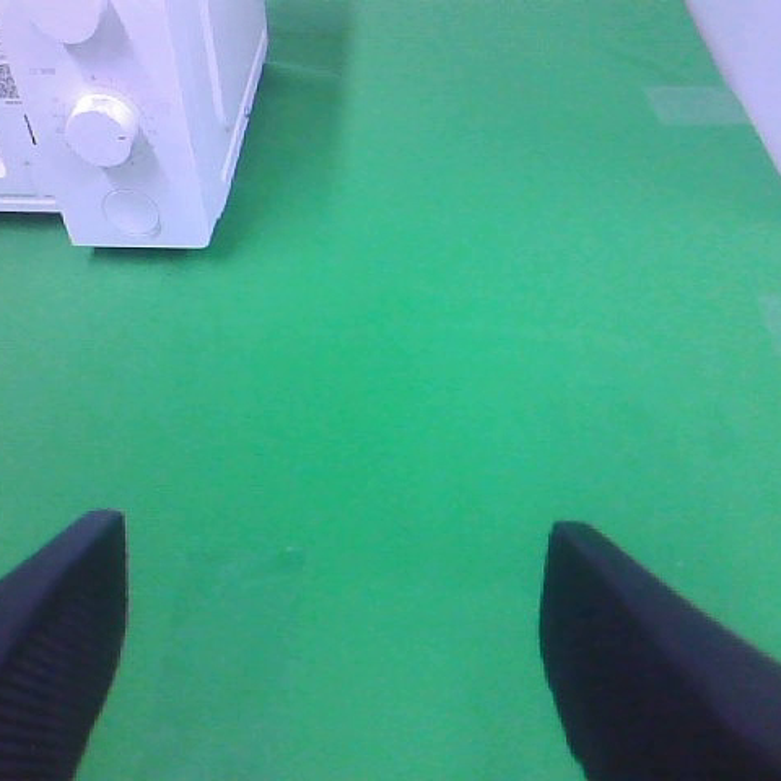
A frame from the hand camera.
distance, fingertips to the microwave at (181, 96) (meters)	0.38
